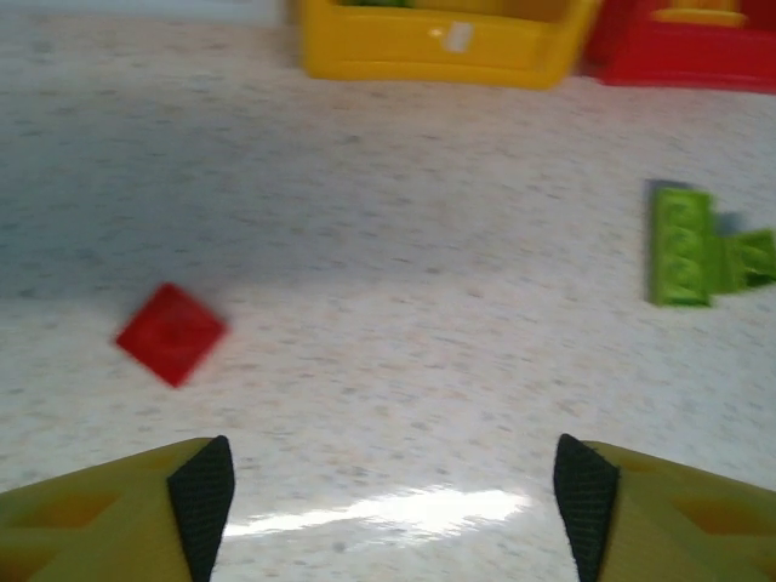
Query: What gripper opening do I need for the red lego seen at <173, 332>?
Result: I'd estimate 3.1 centimetres.
Query: Not the pixel distance, the real one: how far is the green lego seen at <683, 217> from the red lego seen at <173, 332>?
Result: My estimate is 26.2 centimetres.
Query: teleop here, will the green lego seen at <683, 217> fit between the pads at 6 centimetres open?
Result: Yep.
Query: The green lego seen at <683, 217> — real length?
Result: It measures roughly 6.2 centimetres.
